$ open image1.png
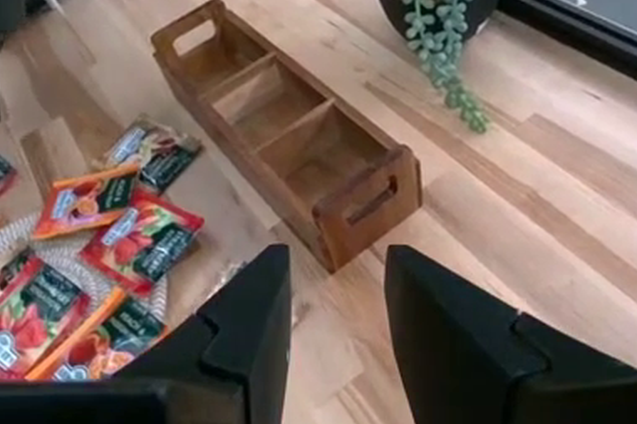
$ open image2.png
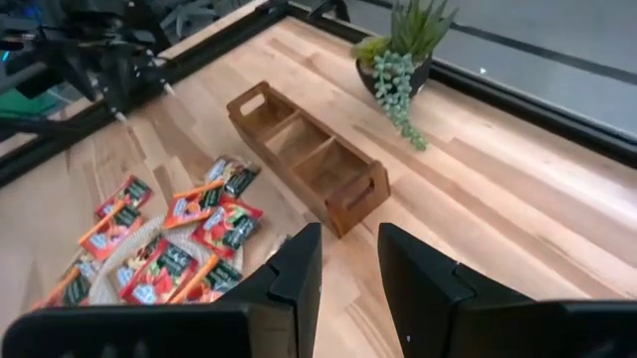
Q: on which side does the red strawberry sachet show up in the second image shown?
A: Left
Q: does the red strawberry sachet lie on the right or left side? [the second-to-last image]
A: Left
